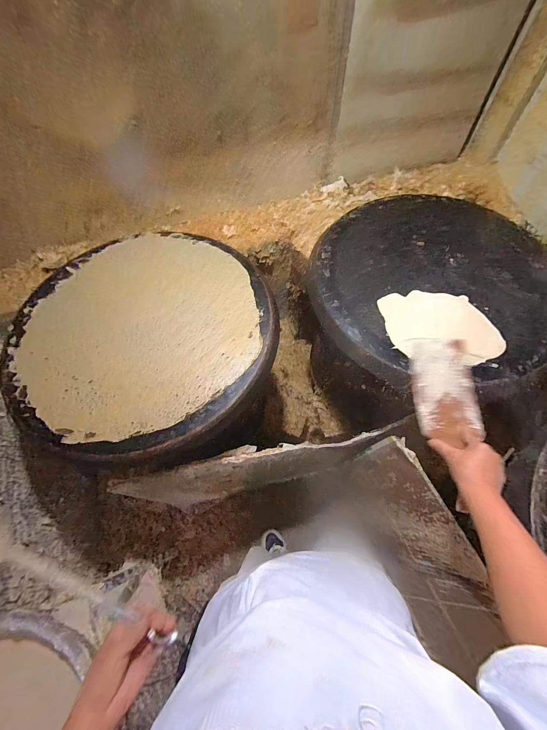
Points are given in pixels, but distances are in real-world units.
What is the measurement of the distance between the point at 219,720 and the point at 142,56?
1052 millimetres

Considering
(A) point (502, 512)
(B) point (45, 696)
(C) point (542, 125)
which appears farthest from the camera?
(C) point (542, 125)

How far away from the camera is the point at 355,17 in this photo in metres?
0.650

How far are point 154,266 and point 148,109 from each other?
36.9cm

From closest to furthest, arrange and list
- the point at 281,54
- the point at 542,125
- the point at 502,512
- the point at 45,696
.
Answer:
the point at 502,512 → the point at 45,696 → the point at 281,54 → the point at 542,125

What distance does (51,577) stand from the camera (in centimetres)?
79.7

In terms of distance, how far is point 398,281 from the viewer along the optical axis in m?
0.693

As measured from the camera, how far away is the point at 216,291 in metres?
0.714

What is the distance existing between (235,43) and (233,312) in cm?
60.9

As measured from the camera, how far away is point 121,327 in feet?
2.205

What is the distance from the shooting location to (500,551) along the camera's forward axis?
343 millimetres

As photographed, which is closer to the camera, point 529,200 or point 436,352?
point 436,352

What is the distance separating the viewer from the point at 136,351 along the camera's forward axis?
64.5cm

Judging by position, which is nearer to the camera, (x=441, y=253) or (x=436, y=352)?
(x=436, y=352)

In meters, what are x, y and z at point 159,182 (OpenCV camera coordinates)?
(-0.342, -0.548, 0.869)

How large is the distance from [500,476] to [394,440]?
0.738 ft

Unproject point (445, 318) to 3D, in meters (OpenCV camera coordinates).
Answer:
(0.393, -0.106, 0.643)

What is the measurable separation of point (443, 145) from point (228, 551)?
1669 mm

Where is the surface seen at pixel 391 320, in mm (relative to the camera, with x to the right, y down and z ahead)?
(273, -101, 652)

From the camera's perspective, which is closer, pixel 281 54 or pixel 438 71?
pixel 281 54

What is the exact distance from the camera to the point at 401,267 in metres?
0.707

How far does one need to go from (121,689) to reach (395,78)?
53.24 inches

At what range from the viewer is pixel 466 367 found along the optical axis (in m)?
0.585
